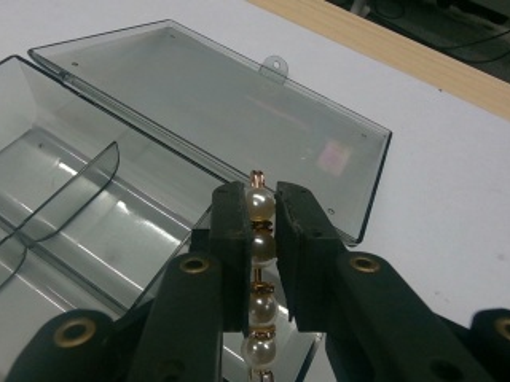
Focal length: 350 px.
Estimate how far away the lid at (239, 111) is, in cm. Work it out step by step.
Actual span ≈ 21.8 cm
Edges: (99, 35), (375, 185)
Span in the image = √((375 - 99)² + (185 - 35)²) = 314 px
Depth = focal length × actual span / span in the image = 350 × 21.8 / 314 = 24.3 cm
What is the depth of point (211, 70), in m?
0.246
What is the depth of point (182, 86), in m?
0.234
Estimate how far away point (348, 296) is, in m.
0.064
